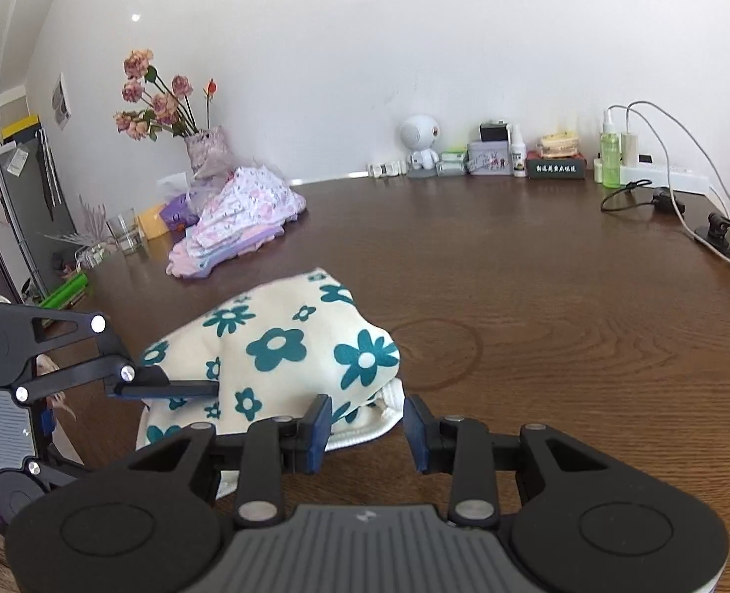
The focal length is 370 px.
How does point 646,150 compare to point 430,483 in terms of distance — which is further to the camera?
point 646,150

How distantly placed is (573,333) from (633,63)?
608mm

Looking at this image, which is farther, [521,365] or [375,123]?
[375,123]

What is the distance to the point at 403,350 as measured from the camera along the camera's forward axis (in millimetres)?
256

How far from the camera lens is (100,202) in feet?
6.22

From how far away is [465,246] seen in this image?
384mm

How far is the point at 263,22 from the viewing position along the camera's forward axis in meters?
0.76

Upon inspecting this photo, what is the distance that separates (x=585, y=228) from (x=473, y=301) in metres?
0.20

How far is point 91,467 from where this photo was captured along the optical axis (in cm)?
20.2

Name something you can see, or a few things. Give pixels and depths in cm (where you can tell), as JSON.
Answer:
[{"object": "glass", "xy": [125, 230]}, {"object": "brown table", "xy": [566, 325], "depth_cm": 23.5}]

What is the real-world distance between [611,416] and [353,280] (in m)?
0.27

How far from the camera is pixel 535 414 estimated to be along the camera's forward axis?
0.18 m

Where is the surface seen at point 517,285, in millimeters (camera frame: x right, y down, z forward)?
(129, -10, 295)

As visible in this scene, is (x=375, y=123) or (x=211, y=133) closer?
(x=375, y=123)

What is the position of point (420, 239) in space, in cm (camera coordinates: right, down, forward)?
(6.5, -6.7, 42.7)

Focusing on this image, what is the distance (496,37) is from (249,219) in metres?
0.58

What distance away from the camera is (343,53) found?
2.379 feet

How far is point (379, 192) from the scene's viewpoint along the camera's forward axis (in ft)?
2.23
